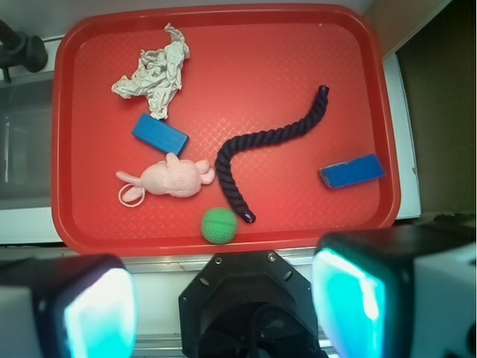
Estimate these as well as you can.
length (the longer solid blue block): 6.1 cm
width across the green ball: 3.7 cm
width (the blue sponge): 2.6 cm
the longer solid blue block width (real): 2.9 cm
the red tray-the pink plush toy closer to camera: The pink plush toy
